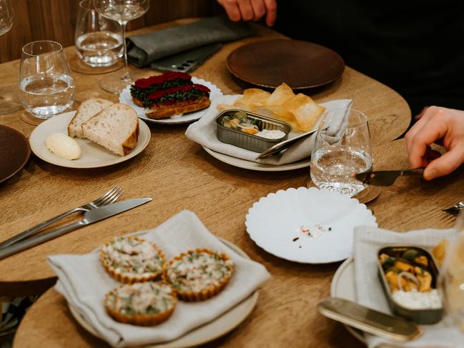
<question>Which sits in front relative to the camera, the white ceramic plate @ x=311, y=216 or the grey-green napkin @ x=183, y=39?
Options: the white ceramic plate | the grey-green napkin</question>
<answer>the white ceramic plate</answer>
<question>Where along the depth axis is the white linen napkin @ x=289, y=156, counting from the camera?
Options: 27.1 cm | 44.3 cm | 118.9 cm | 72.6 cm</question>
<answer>118.9 cm</answer>
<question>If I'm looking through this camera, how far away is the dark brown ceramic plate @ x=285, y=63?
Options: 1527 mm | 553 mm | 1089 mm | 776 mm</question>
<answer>1527 mm</answer>
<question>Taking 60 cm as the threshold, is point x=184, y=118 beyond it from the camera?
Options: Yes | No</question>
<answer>Yes</answer>
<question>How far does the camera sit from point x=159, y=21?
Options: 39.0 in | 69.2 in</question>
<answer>69.2 in</answer>
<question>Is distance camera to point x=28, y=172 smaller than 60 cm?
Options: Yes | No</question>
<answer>No</answer>
